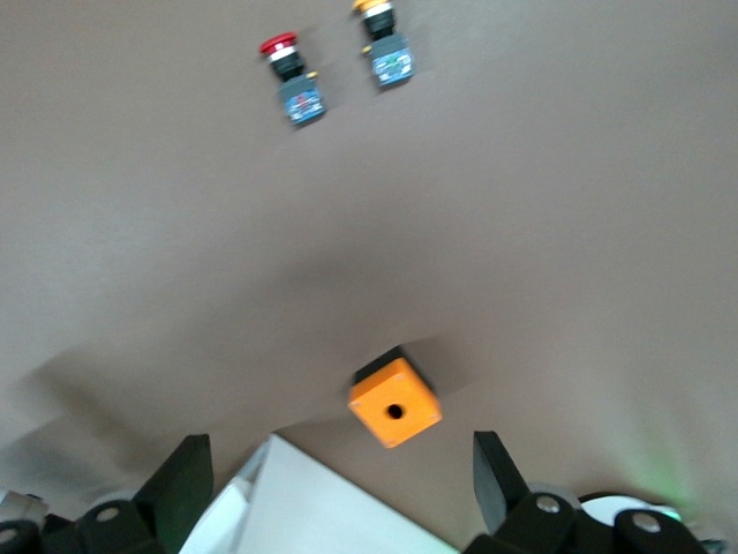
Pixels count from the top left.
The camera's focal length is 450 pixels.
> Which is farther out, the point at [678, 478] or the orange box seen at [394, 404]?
the point at [678, 478]
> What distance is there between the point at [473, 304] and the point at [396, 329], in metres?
0.096 metres
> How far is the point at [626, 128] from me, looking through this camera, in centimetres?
45.0 centimetres
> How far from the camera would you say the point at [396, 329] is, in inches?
21.1 inches
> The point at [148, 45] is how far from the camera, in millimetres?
433 millimetres
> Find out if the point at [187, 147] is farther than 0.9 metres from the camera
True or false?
false
